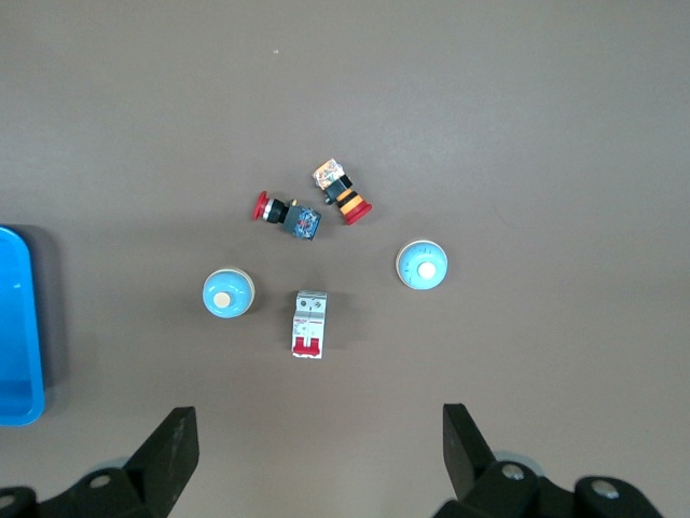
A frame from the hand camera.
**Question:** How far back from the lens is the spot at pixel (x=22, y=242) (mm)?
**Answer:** 496

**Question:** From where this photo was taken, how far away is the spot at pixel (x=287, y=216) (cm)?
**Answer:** 49.5

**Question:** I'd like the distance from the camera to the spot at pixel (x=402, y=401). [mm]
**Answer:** 574

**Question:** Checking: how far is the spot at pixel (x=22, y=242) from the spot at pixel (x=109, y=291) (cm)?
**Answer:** 11.1

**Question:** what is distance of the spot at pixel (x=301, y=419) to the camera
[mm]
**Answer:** 578

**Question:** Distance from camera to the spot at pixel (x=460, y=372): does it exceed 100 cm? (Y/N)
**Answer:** N

